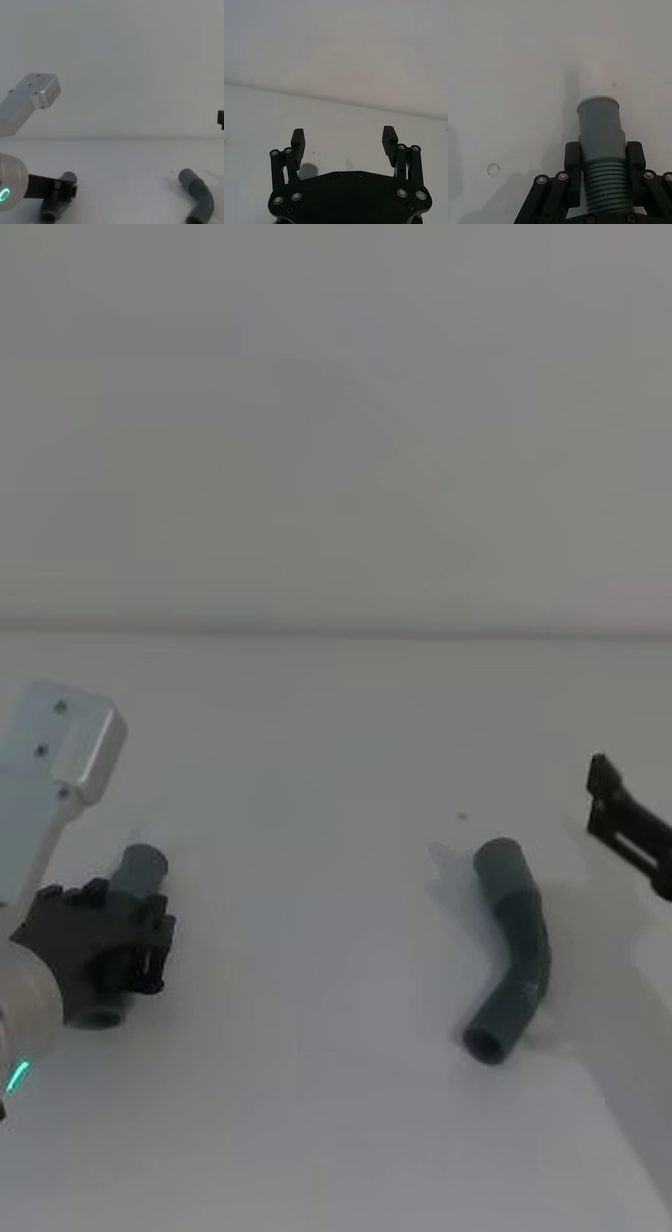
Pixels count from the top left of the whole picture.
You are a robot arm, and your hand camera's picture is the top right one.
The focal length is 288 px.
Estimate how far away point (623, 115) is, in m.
0.191
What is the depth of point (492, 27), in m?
0.215
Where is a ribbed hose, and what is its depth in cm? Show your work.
Location: (604, 188)
Endpoints: (583, 157), (625, 153)
Apparent size = sqrt((625 - 583)^2 + (157 - 153)^2) = 42 px
Actual size: about 2.3 cm
Depth = focal length * actual size / apparent size = 288 * 2.3 / 42 = 15.8 cm
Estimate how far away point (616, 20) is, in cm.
22.4
